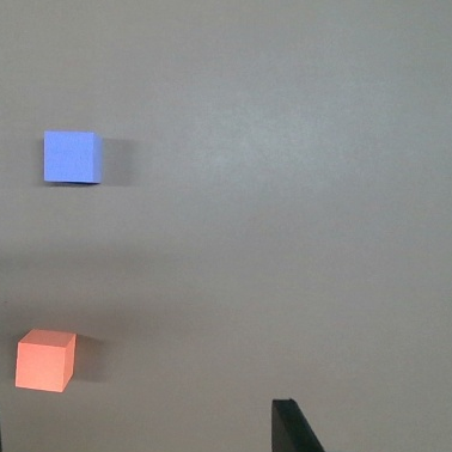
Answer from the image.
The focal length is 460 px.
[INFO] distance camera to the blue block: 55.0 cm
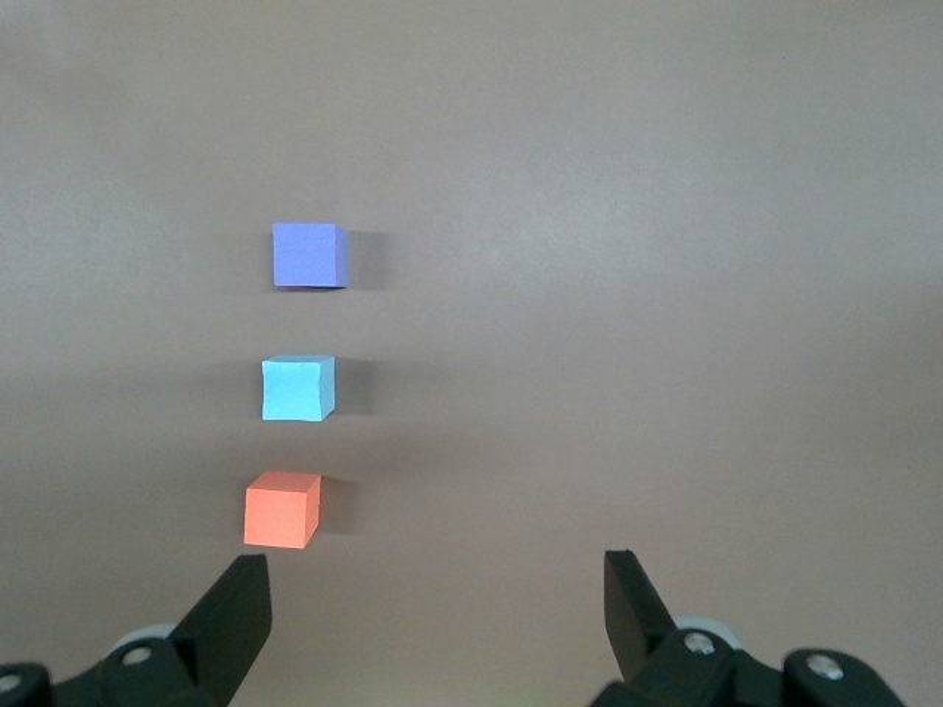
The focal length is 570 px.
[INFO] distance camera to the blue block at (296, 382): 55.5 cm
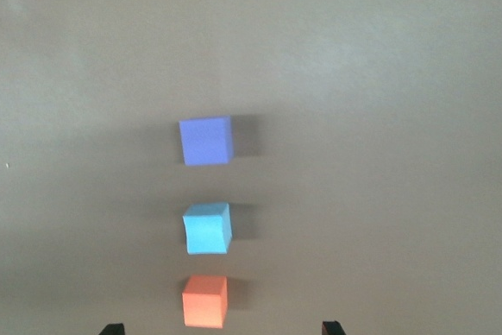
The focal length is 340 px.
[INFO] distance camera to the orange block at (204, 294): 52.8 cm
